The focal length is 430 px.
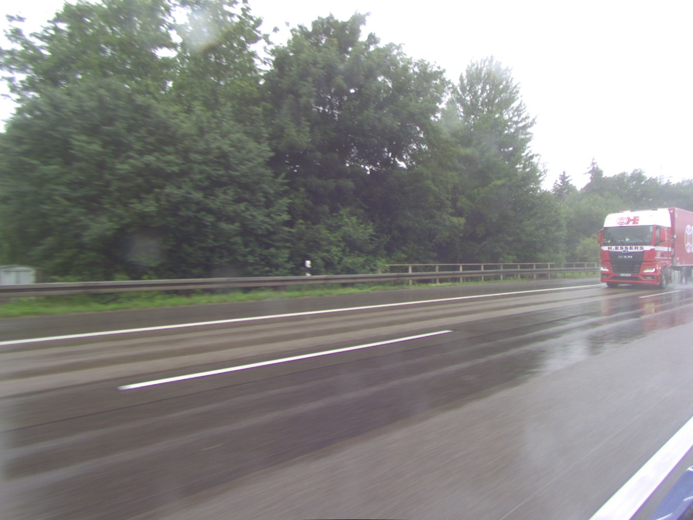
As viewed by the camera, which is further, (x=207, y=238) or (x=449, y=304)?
(x=207, y=238)

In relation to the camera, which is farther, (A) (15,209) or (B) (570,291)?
(B) (570,291)

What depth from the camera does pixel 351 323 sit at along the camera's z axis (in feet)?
30.4

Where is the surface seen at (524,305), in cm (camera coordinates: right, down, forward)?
(533, 131, 1277)

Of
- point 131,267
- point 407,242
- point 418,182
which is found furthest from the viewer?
point 407,242

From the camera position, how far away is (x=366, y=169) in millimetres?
24658

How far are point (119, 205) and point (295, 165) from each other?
12.4 meters

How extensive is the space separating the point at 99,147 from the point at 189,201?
147 inches

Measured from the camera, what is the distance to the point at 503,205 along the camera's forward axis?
110 ft

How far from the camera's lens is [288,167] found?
846 inches

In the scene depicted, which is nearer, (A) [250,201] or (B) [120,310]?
(B) [120,310]

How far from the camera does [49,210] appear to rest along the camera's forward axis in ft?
43.7

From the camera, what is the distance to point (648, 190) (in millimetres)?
74271

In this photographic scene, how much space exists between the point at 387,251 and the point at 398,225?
1.88 m

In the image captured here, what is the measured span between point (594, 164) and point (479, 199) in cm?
5765

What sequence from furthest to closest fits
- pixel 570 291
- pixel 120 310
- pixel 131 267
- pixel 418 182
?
pixel 418 182, pixel 570 291, pixel 131 267, pixel 120 310

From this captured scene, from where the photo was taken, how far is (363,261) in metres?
22.0

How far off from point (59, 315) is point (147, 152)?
740 cm

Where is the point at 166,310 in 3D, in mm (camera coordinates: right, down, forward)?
(-4624, 1237, 11168)

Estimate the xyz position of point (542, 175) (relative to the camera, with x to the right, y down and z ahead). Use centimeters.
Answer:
(1769, -735, 3837)

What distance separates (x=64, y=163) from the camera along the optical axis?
1377cm

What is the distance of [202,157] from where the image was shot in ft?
52.1

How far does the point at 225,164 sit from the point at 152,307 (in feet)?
23.0
